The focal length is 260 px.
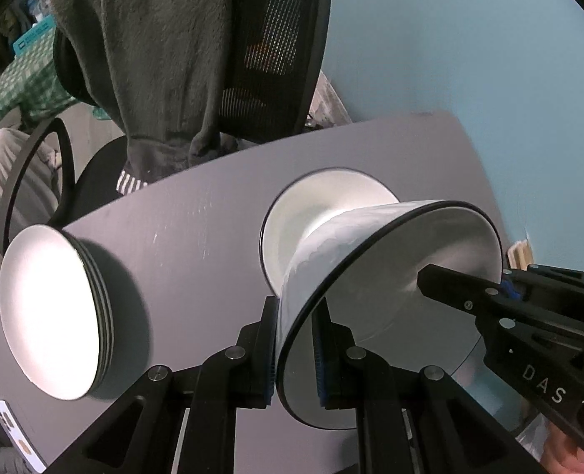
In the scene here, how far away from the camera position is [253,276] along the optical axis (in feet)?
0.755

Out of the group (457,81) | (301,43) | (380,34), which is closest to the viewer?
(301,43)

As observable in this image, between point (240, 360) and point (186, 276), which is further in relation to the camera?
point (186, 276)

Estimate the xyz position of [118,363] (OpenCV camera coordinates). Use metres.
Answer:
(-0.176, 0.128, 0.193)

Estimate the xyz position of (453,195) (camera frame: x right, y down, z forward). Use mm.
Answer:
(210, -54, 283)

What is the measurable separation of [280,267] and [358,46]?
53.4 cm

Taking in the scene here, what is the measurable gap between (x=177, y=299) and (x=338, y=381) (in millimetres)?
190

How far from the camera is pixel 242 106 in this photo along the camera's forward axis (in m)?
0.341

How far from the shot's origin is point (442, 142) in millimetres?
294

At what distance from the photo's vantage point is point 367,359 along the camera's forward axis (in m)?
0.075

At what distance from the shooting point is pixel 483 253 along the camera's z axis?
0.378ft

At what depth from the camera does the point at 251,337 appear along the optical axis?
0.297 feet

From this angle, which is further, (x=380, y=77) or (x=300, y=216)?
(x=380, y=77)

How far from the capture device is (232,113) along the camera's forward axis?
1.170ft

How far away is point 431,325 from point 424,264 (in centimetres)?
4.1

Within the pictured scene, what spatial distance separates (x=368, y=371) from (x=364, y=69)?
0.602m

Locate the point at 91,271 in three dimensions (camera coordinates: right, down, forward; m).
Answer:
(-0.183, 0.031, 0.180)

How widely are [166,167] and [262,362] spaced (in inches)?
18.41

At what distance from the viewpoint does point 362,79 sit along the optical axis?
502 mm

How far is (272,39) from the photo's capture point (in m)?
0.229

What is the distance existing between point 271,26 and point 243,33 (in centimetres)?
3.8

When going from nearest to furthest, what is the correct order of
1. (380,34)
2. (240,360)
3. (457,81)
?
(240,360) < (457,81) < (380,34)
